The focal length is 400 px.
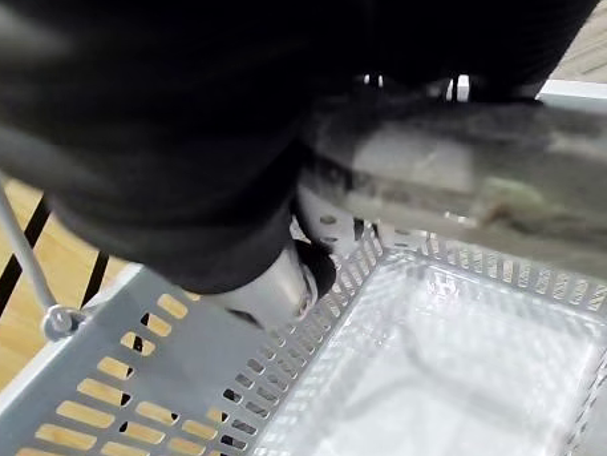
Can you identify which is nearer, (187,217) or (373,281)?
(187,217)

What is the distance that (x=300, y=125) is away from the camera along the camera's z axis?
0.072m

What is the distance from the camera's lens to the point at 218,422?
29.2 cm

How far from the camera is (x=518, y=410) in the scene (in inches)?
11.09

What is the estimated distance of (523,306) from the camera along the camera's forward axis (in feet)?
1.062

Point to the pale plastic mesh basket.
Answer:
[128,386]

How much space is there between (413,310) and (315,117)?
314 millimetres

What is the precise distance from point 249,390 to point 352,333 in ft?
0.366

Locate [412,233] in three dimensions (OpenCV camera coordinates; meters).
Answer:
(0.022, 0.001, 0.079)

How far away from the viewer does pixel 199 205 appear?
2.62 inches

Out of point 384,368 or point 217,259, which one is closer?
point 217,259

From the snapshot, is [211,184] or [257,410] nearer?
[211,184]

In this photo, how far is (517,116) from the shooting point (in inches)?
2.48

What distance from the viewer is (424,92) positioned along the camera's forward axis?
0.075m

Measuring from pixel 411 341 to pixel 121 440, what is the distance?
23.2 cm

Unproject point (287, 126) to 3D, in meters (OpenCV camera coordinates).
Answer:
(-0.002, -0.016, 0.067)

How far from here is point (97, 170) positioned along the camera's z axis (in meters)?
0.058

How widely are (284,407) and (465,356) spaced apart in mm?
162
